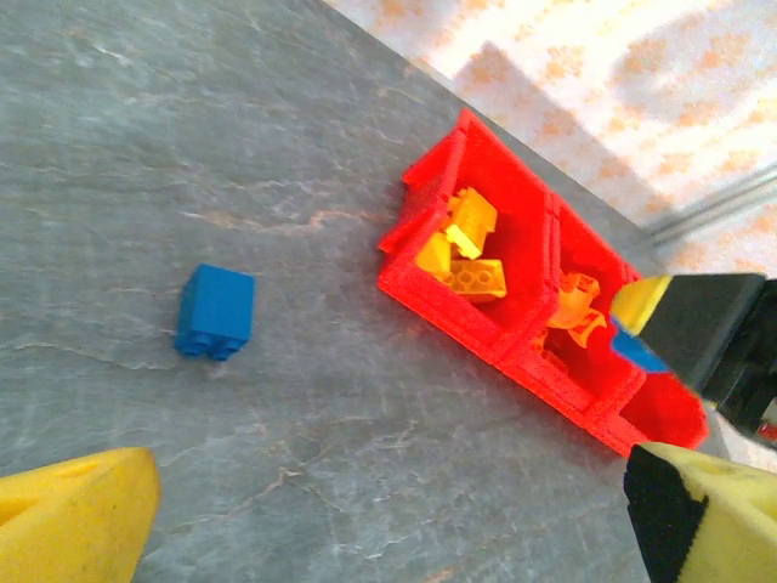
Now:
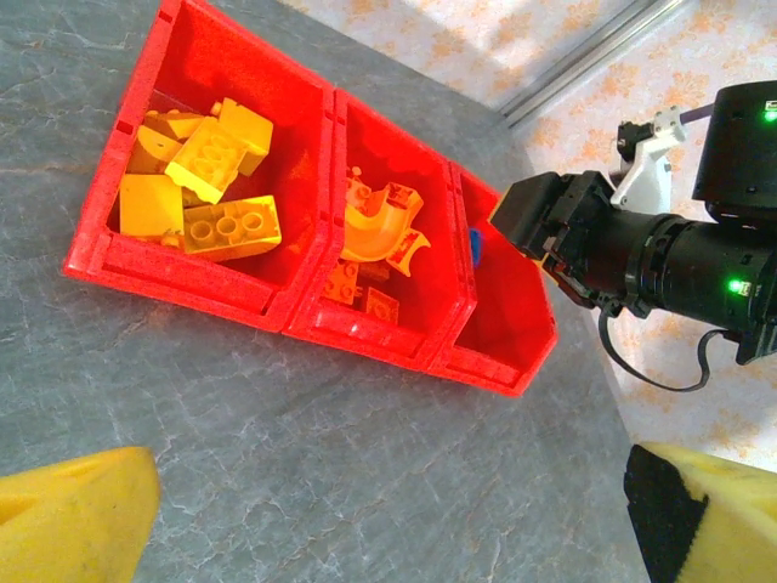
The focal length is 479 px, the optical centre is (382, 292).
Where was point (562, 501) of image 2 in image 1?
out of view
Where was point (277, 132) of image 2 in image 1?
[500, 217]
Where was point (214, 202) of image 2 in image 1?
[471, 258]
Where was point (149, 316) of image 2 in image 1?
[406, 331]
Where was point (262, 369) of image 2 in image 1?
[470, 392]
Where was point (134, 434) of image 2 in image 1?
[393, 410]
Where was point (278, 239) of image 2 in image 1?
[503, 294]
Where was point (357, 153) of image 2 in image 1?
hidden
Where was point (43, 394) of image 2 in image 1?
[348, 364]
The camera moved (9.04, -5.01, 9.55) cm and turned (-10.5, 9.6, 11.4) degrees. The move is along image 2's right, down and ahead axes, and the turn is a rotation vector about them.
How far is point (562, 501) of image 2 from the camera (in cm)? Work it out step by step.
In image 1: out of view, so can't triangulate
Estimated depth ≈ 46.1 cm
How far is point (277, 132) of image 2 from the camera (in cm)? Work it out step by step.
In image 1: (500, 217)
Lens distortion: small
Corrected for the turn = (500, 217) rotated by (10.5, -9.6, -11.4) degrees = (395, 112)
Parallax in x = 395 − 277 = 118 px
Pixels from centre = 395 − 382 = 13 px
Depth = (focal length × move right − pixels from centre × move ahead) / parallax = (479 × 9.04 − 13 × 9.55) / 118 = (4330.16 − 124.15) / 118 = 4206.01 / 118 = 35.6 cm
